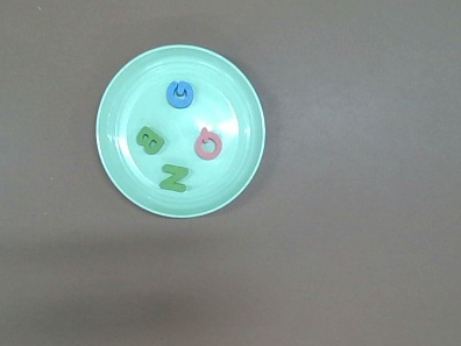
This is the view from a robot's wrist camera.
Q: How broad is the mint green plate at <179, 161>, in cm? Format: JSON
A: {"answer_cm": 19.8}
